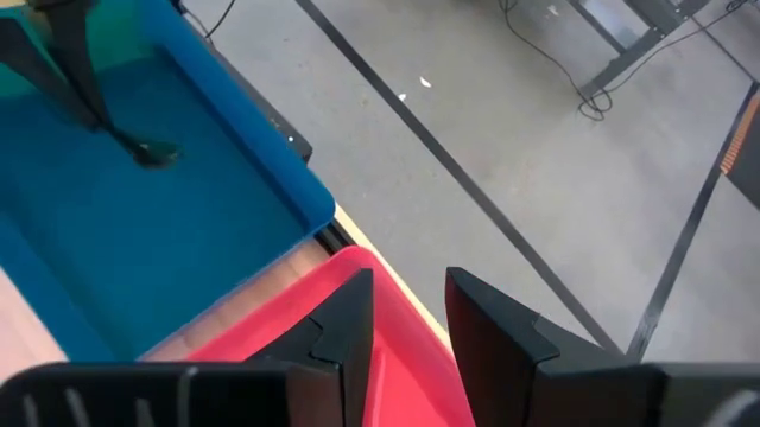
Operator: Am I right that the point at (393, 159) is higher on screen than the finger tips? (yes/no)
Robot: yes
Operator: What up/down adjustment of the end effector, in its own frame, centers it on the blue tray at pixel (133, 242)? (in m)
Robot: 0.07 metres down
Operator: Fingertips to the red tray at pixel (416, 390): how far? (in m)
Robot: 0.25 metres
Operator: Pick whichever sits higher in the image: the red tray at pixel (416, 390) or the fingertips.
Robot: the fingertips
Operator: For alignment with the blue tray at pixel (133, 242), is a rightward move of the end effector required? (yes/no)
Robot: no
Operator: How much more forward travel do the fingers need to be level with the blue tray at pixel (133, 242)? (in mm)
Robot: 169 millimetres
